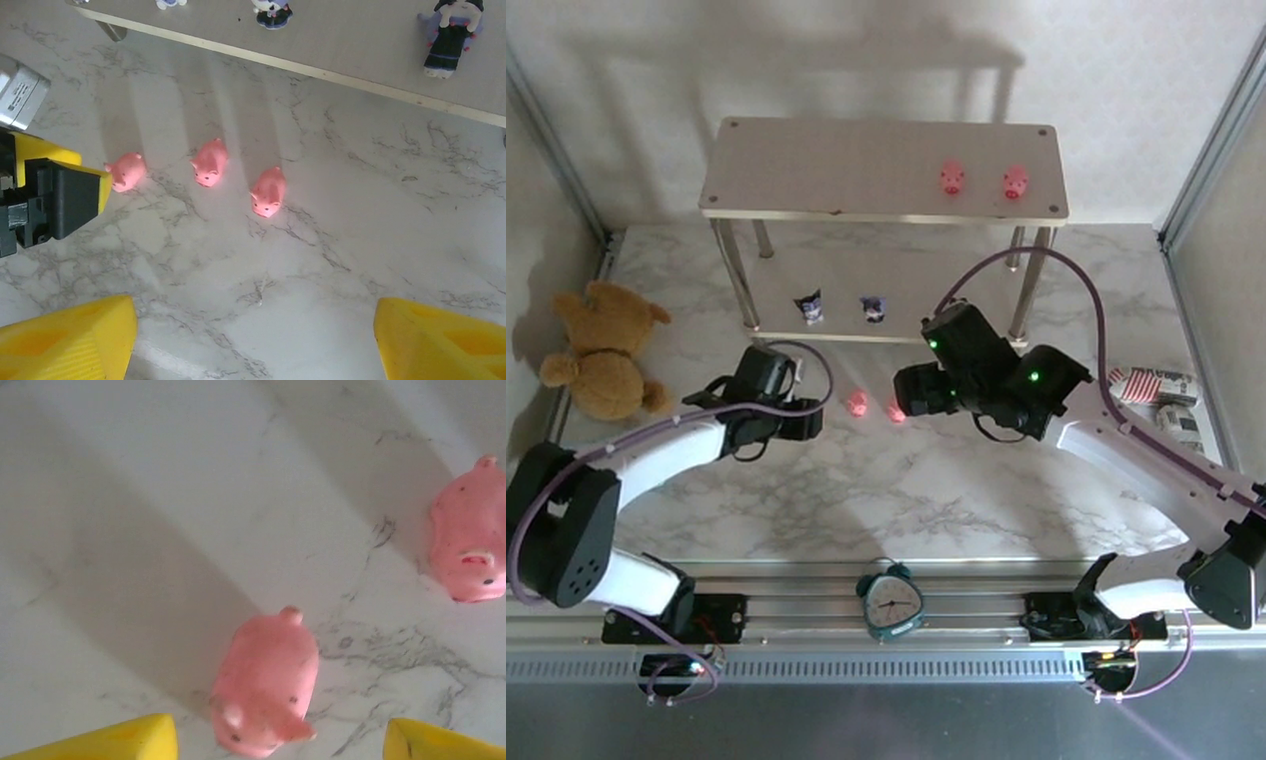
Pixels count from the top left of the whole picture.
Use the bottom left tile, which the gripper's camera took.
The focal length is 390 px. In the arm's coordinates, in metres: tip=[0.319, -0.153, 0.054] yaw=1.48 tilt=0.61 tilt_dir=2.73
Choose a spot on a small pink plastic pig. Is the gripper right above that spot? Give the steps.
Small pink plastic pig: at (265, 695)
Going straight down, the gripper lands at: (269, 721)
Offset right in the picture ≈ -0.001 m
Offset up in the picture ≈ 0.007 m
Picture right, in the arm's axes = (cos(yaw), sin(yaw)) = (cos(1.48), sin(1.48)) = (0.091, 0.996)
Picture up, in the arm's axes = (-sin(yaw), cos(yaw)) = (-0.996, 0.091)
Move = offset right × picture right + offset up × picture up = -0.001 × (0.091, 0.996) + 0.007 × (-0.996, 0.091) = (-0.007, 0.000) m
Target = tip + move = (0.319, -0.153) + (-0.007, 0.000) = (0.312, -0.153) m
Length of the move = √((-0.007)² + 0.000²) = 0.007 m
Lined up (within 0.02 m)? 0.007 < 0.02, so yes
